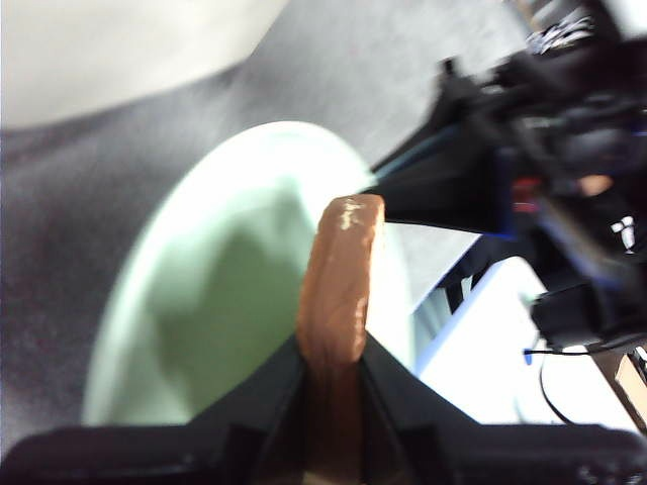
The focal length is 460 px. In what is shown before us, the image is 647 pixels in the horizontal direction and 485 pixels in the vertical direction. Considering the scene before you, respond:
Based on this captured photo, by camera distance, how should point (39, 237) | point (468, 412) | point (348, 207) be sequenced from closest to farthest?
point (348, 207)
point (39, 237)
point (468, 412)

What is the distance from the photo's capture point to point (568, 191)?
8.18 inches

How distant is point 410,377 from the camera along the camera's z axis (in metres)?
0.10

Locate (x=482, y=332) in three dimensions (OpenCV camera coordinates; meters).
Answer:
(0.156, 0.093, 0.475)

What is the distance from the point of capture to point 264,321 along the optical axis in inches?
8.51

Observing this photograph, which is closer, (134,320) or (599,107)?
(134,320)

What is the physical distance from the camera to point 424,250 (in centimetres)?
46.2

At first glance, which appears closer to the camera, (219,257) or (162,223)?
(162,223)

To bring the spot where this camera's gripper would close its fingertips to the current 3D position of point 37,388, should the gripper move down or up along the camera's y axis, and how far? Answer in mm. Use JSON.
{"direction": "down", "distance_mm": 50}

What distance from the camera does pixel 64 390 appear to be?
250 millimetres

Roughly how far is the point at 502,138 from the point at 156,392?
0.18 m

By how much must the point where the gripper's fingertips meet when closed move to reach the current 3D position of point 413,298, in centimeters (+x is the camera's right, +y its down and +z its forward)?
(7.8, 2.5, 29.7)

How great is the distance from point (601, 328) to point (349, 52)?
0.39m

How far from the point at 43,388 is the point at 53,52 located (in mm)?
171

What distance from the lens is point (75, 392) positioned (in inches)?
9.94

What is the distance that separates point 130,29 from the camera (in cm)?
23.2

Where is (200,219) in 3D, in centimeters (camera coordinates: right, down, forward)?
(-5.5, -1.0, 19.3)

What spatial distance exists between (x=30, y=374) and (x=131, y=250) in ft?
0.29

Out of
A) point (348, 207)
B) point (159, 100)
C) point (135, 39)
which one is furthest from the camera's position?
point (159, 100)

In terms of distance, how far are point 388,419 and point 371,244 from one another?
0.153ft

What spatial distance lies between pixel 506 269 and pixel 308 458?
48.1 centimetres

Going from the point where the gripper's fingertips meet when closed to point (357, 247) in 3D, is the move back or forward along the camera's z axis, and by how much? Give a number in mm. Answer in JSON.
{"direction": "back", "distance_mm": 19}

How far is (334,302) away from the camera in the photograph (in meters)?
0.10

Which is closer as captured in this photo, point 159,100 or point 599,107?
point 599,107

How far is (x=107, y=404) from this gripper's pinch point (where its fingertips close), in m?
0.08

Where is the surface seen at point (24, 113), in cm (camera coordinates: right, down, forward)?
(-16.7, -7.1, 25.1)

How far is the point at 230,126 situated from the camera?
14.62 inches
